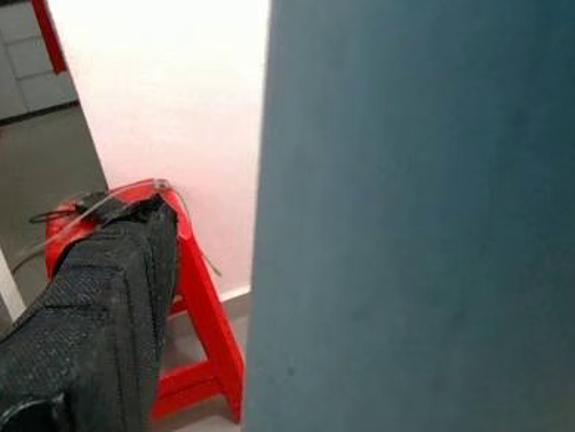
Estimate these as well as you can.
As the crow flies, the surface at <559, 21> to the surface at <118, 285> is 6 centimetres.
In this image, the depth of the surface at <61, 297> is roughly 8 centimetres.
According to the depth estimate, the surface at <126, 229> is 9 centimetres from the camera.
